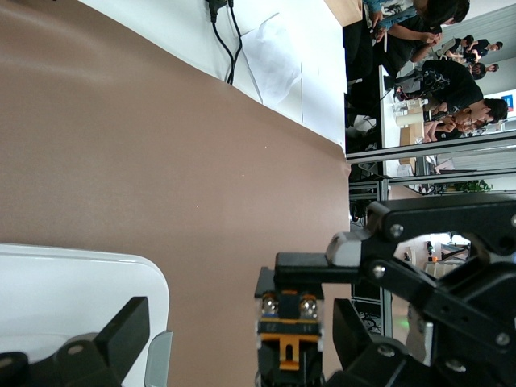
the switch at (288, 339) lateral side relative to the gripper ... right
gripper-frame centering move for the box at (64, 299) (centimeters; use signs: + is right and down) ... (-17, 4)
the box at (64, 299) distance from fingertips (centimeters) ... 21
